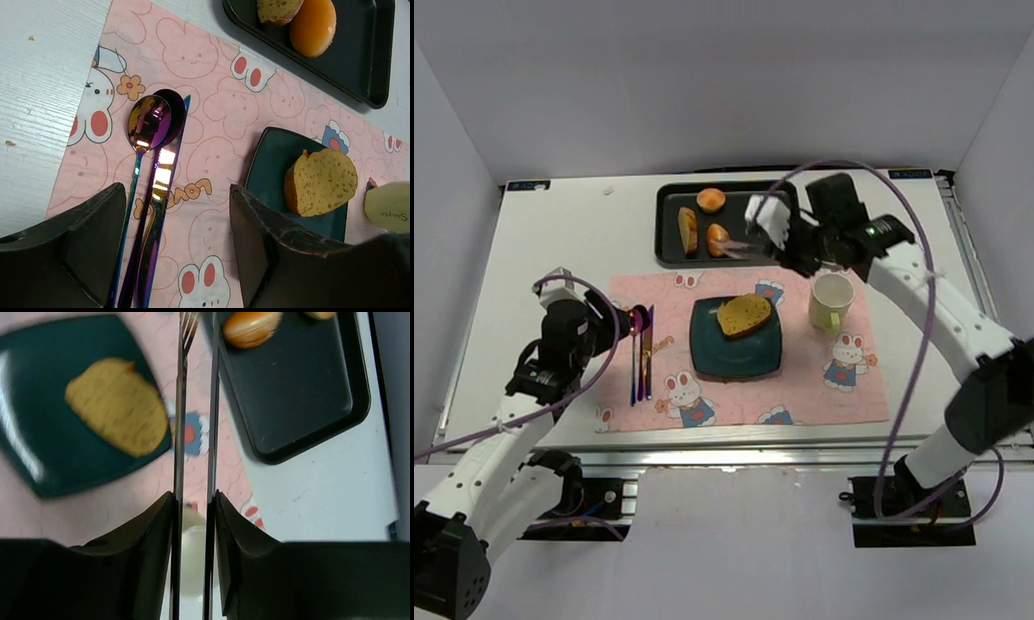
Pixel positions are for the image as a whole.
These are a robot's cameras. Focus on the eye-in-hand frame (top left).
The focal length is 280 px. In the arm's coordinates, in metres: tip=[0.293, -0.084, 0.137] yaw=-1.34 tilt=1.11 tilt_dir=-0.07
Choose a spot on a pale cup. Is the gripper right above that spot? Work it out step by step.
Pale cup: at (393, 206)
Going straight down, the gripper lands at: (112, 193)
Error right in the picture ≈ 0.391 m
Error up in the picture ≈ -0.016 m
Picture right, in the arm's axes = (cos(yaw), sin(yaw)) = (cos(-1.34), sin(-1.34)) = (0.229, -0.973)
Picture up, in the arm's axes = (-sin(yaw), cos(yaw)) = (0.973, 0.229)
Move = error right * picture right + error up * picture up = 0.391 * (0.229, -0.973) + (-0.016) * (0.973, 0.229) = (0.074, -0.384) m
Goal = tip + move = (0.293, -0.084) + (0.074, -0.384) = (0.367, -0.468) m
Length of the move = sqrt(0.074^2 + (-0.384)^2) = 0.391 m
Lined up (within 0.02 m)? 0.391 >= 0.02, so no
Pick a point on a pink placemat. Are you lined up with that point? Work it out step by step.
Pink placemat: at (199, 127)
Going straight down, the gripper lands at: (112, 193)
Error right in the picture ≈ 0.089 m
Error up in the picture ≈ 0.070 m
Picture right, in the arm's axes = (cos(yaw), sin(yaw)) = (cos(-1.34), sin(-1.34)) = (0.229, -0.973)
Picture up, in the arm's axes = (-sin(yaw), cos(yaw)) = (0.973, 0.229)
Move = error right * picture right + error up * picture up = 0.089 * (0.229, -0.973) + 0.070 * (0.973, 0.229) = (0.088, -0.071) m
Goal = tip + move = (0.293, -0.084) + (0.088, -0.071) = (0.381, -0.155) m
Length of the move = sqrt(0.088^2 + (-0.071)^2) = 0.113 m
Lined up (within 0.02 m)? 0.113 >= 0.02, so no
